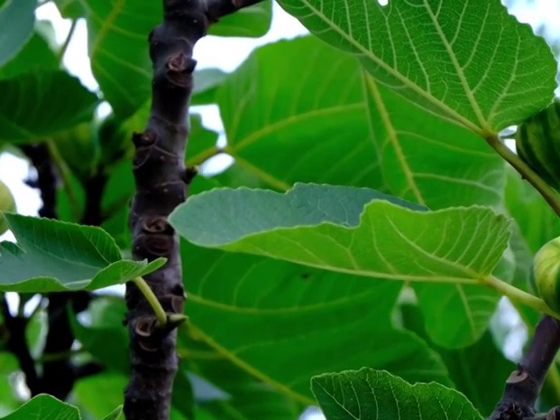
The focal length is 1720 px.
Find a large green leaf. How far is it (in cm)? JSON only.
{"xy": [348, 231], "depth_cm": 68.5}
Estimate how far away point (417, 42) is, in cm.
75.9
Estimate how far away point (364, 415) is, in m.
0.70
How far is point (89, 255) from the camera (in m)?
0.73
